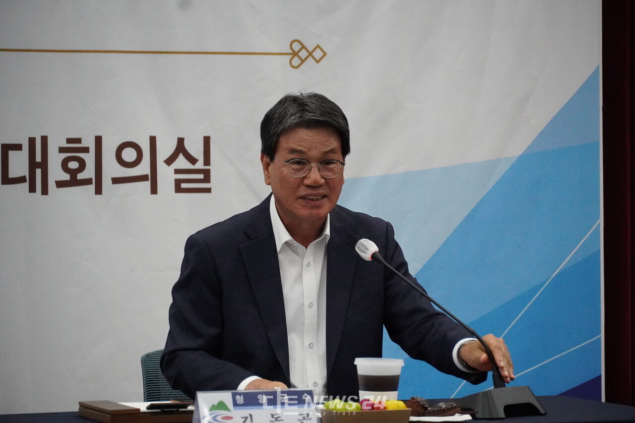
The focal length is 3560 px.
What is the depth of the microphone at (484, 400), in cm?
675.0
